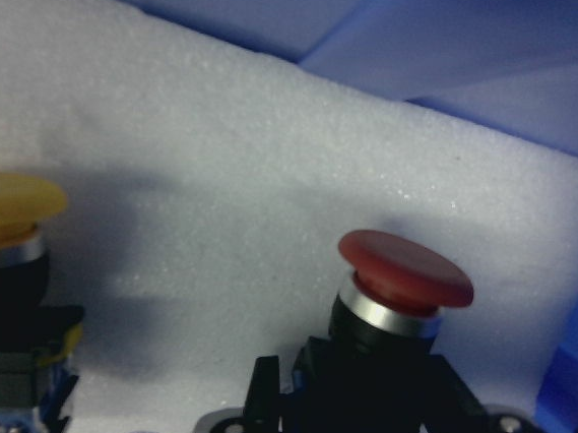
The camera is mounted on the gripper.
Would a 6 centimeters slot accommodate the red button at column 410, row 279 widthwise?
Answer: yes
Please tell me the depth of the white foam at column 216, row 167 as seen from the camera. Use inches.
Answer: It's roughly 6.7 inches from the lens.
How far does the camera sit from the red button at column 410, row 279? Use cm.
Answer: I'd estimate 13.6 centimeters.
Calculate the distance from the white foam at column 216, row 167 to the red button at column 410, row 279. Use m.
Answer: They're about 0.081 meters apart.
